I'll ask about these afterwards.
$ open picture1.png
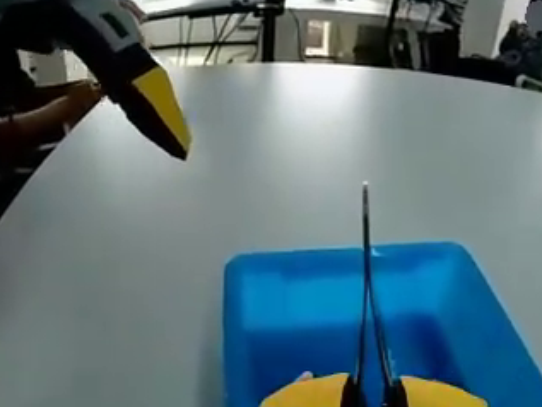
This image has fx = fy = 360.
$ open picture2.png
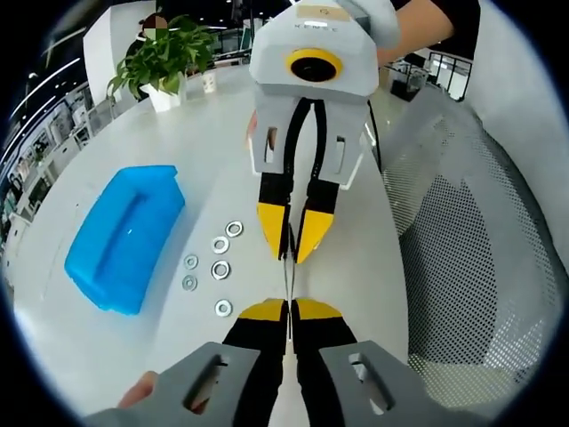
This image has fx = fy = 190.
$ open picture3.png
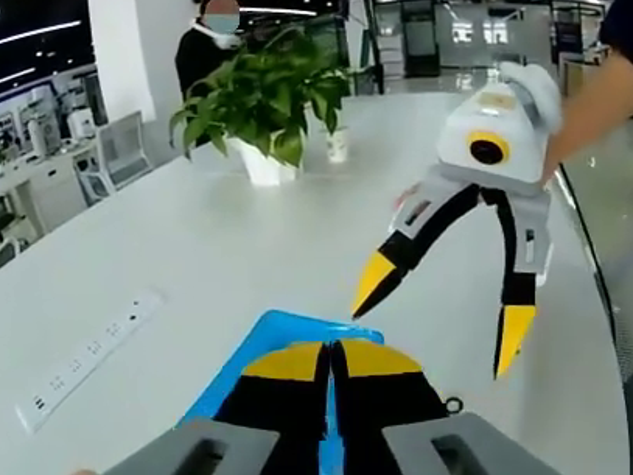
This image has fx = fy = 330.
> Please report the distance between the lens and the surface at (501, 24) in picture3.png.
roughly 159.3 in
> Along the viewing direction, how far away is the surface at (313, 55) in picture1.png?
roughly 124.3 in
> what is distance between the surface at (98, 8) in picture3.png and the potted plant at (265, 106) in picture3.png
roughly 137.6 in
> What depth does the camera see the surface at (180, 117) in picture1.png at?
roughly 6.7 in
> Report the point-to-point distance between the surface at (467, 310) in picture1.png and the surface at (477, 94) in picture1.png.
roughly 22.7 in
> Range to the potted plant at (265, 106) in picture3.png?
roughly 22.9 in
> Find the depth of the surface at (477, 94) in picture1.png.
roughly 22.8 in
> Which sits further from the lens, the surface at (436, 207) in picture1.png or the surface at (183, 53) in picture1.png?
the surface at (183, 53) in picture1.png
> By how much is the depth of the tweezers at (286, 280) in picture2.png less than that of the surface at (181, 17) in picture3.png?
95.0 in
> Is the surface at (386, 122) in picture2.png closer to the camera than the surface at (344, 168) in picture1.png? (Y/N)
N
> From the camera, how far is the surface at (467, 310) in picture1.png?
roughly 6.0 in
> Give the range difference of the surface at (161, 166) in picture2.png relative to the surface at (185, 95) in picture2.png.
roughly -13.2 in
